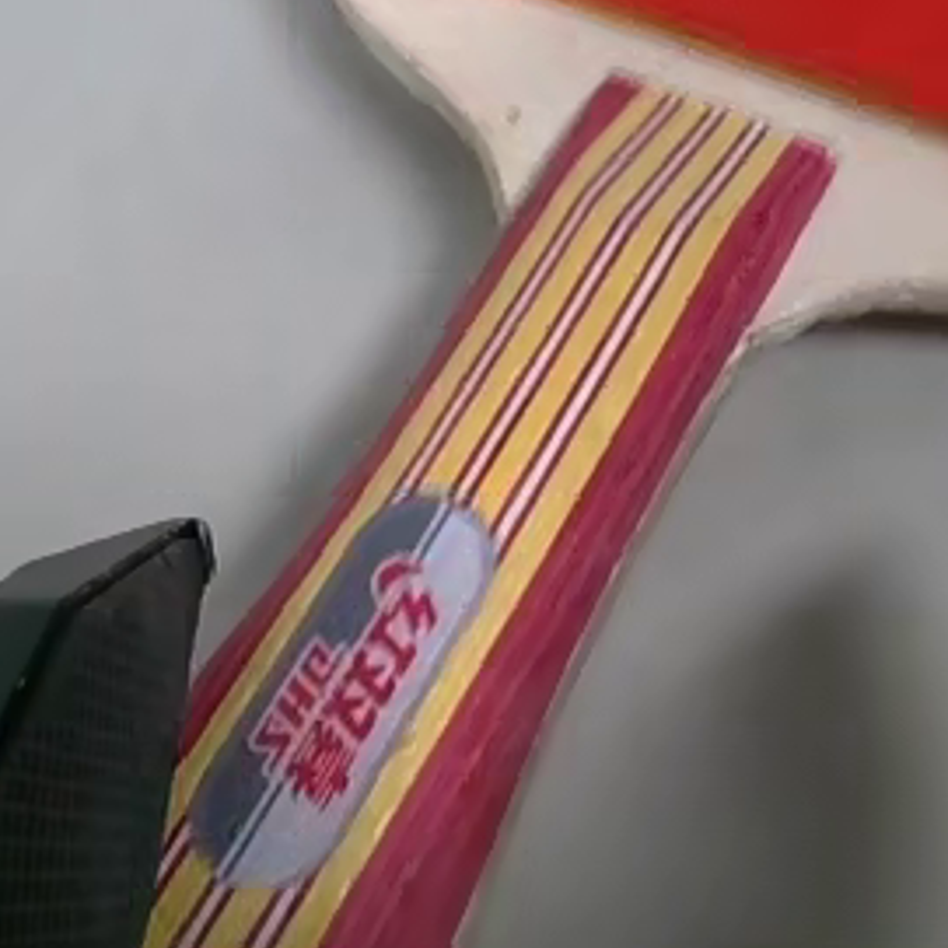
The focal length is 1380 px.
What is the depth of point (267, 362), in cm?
14.0
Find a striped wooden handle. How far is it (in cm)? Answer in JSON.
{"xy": [369, 718], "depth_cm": 10.3}
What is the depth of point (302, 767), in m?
0.10
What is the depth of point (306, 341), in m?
0.14
